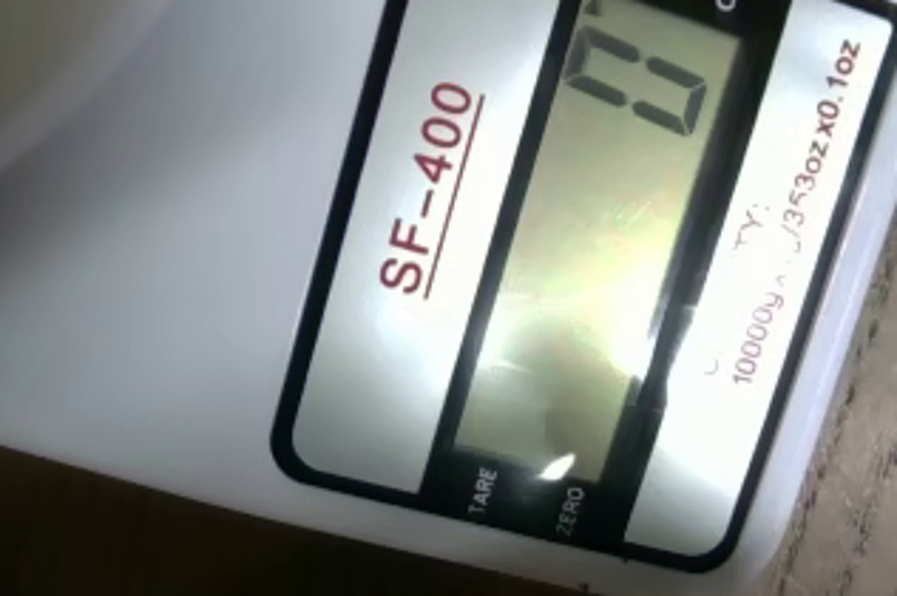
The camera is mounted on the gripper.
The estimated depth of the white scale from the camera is 0.10 metres.
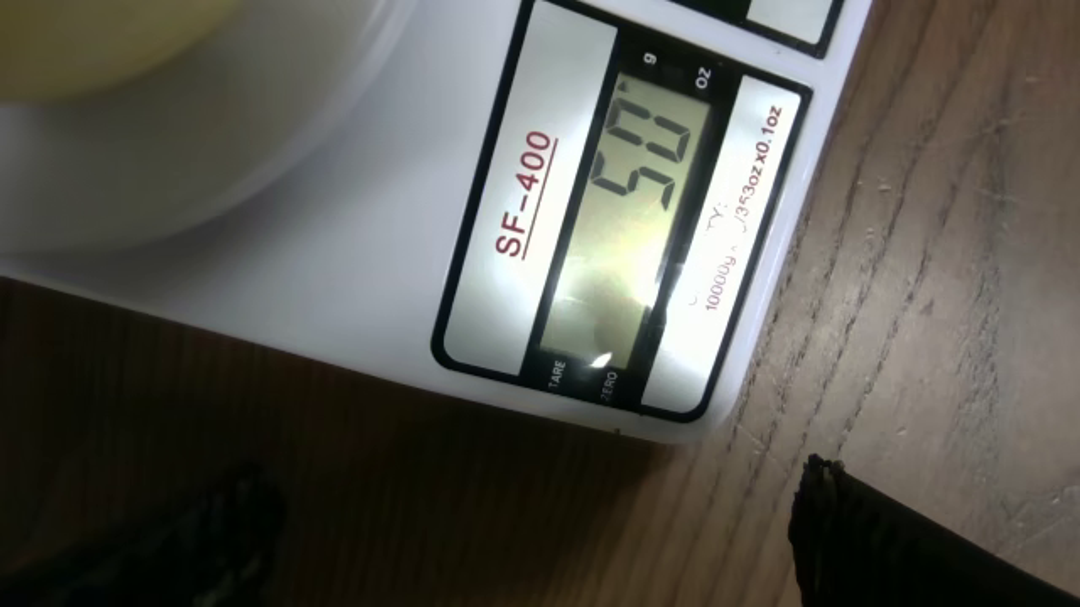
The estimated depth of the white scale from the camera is 0.10 metres.
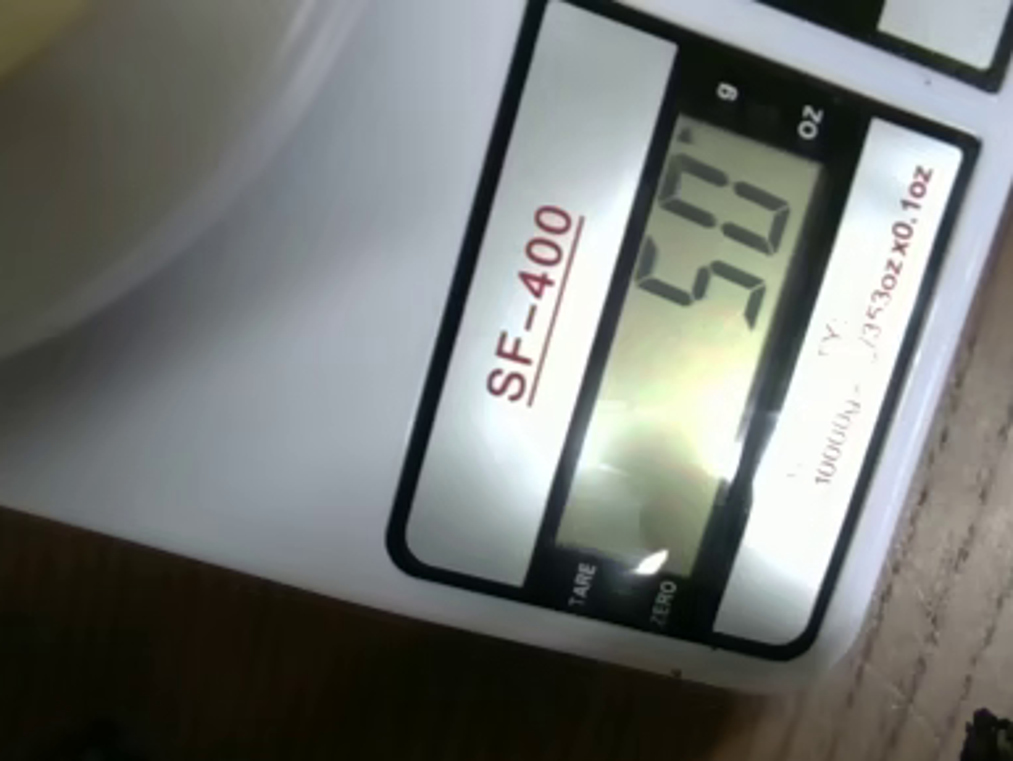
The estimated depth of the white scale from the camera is 0.10 metres.
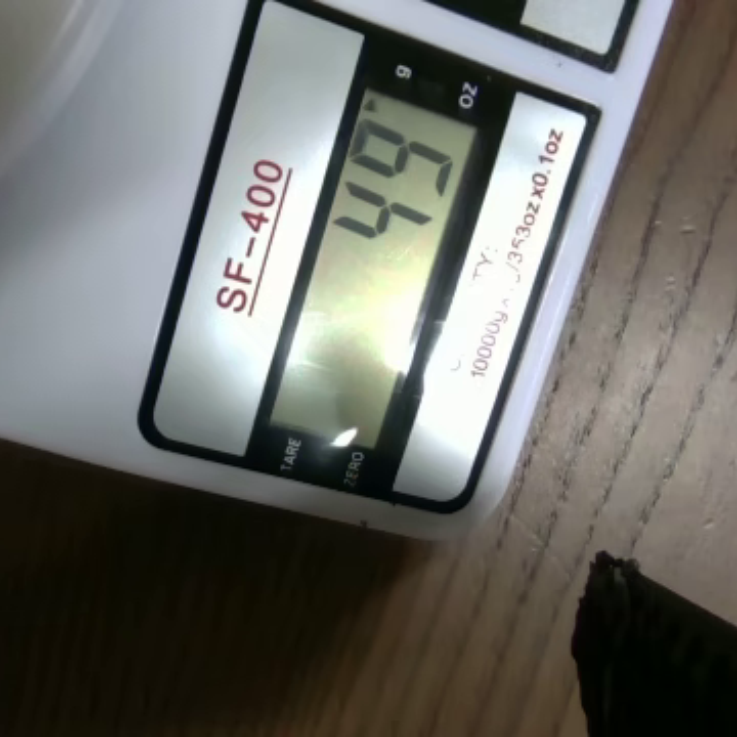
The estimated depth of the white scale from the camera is 0.10 metres.
